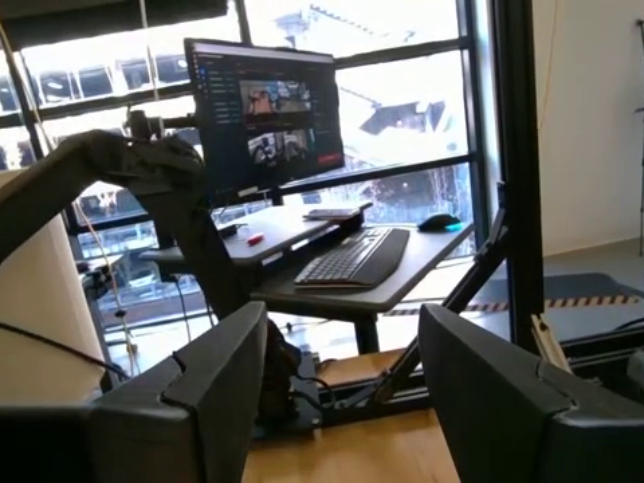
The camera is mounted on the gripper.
As far as I can tell, the spot at (22, 102) is 2.82 m from the camera.
The real-world distance between the spot at (254, 32) and the spot at (224, 138) is approximately 2.47 m.
Comparing the spot at (224, 138) and the spot at (94, 181), the more distant object is the spot at (224, 138).
From the lens, the spot at (311, 195) is about 3.42 m away.
The spot at (613, 264) sits 3.11 m from the camera.
The distance separating the spot at (311, 195) and the spot at (273, 36) is roughly 1.19 m.
Between the spot at (613, 264) and the spot at (22, 102), the distance is 4.22 m.
